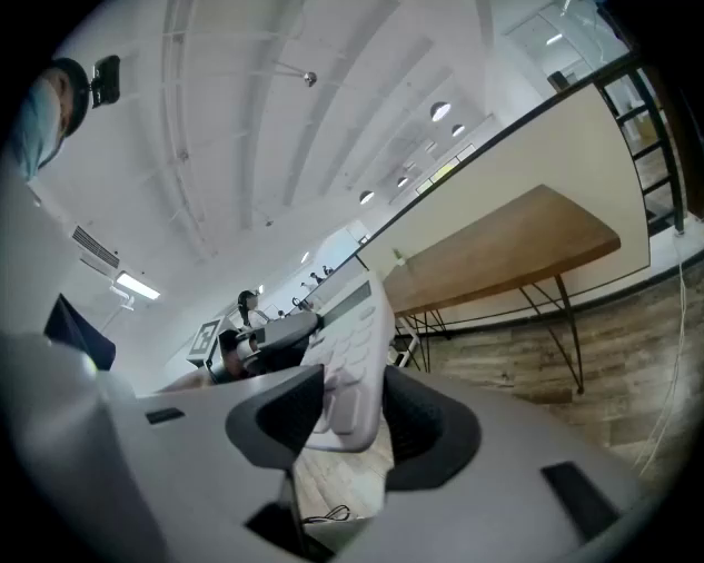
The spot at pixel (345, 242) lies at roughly 604.5 centimeters from the camera.
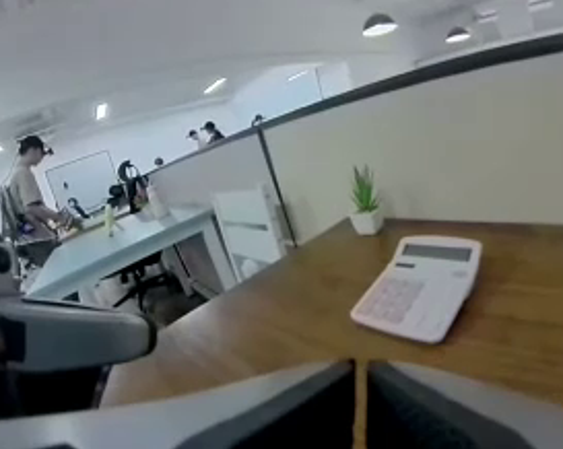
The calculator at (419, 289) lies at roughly 32.8 centimeters from the camera.
